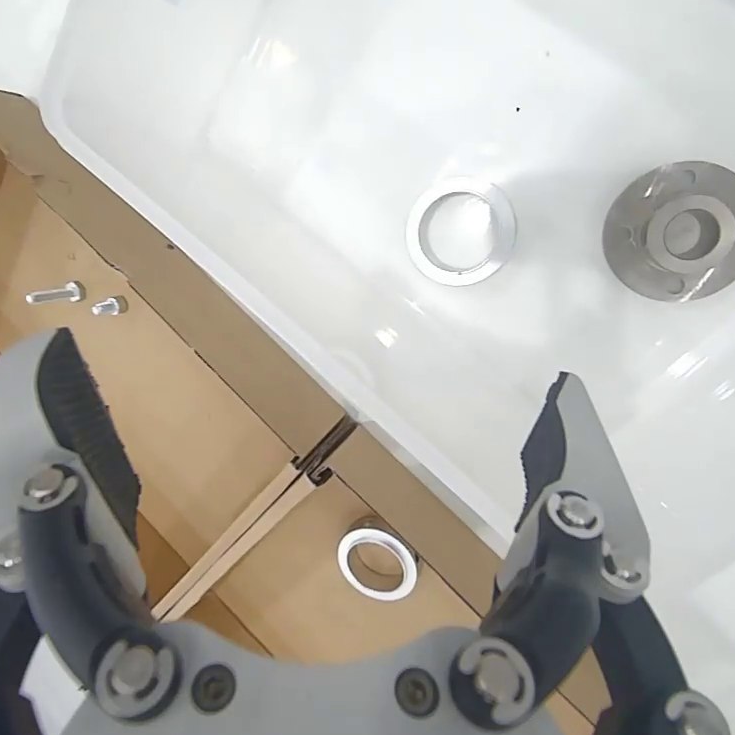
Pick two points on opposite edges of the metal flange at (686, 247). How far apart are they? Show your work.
True size: about 5.5 cm
Edge pixels: (665, 165), (699, 298)
Size in pixels = sqrt((699 - 665)^2 + (298 - 165)^2) = 137 px
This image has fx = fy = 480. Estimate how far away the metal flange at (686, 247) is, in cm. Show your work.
Depth = focal length * true size / size in pixels = 480 * 5.5 / 137 = 19.3 cm
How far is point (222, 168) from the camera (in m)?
0.275
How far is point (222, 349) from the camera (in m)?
0.248
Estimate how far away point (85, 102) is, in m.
0.203
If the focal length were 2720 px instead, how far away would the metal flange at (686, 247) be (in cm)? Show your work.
Depth = focal length * true size / size in pixels = 2720 * 5.5 / 137 = 109.2 cm
